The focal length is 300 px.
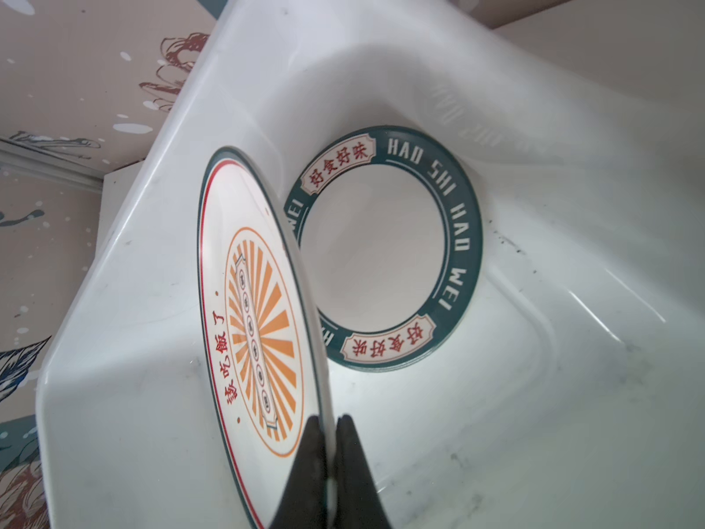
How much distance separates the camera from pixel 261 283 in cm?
13.9

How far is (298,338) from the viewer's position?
0.116 meters

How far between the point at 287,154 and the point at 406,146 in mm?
98

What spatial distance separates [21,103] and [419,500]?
0.662 meters

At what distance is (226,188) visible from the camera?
0.477ft

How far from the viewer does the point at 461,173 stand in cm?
20.3

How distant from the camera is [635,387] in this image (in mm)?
182

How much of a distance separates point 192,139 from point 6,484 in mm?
777

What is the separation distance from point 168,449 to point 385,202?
327 millimetres

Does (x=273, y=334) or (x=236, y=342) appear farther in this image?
(x=236, y=342)

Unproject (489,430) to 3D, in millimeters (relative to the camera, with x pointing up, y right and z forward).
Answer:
(-106, 92, 212)

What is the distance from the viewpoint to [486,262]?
0.222 meters

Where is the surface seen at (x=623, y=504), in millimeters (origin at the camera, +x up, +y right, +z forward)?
(-125, 150, 181)

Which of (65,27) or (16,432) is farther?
(16,432)

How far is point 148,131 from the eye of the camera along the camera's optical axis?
44.4cm

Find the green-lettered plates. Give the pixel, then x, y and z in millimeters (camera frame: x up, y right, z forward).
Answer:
[464, 256], at (5, 72, 202)

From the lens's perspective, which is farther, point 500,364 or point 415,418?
point 415,418

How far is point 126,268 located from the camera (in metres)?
0.233
